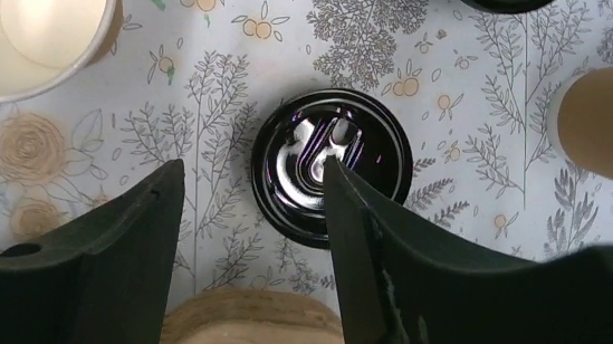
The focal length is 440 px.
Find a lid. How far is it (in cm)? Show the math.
Position in the image: (344, 124)
Endpoints: (258, 203), (396, 121)
Apparent span = √((396 − 258)² + (203 − 121)²) = 161 px
True span ≈ 8.9 cm
Depth = focal length × true span ÷ apparent span = 440 × 8.9 ÷ 161 = 24.3 cm
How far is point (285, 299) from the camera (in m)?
0.215
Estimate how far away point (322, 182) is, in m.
0.254
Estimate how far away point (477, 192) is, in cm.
27.8
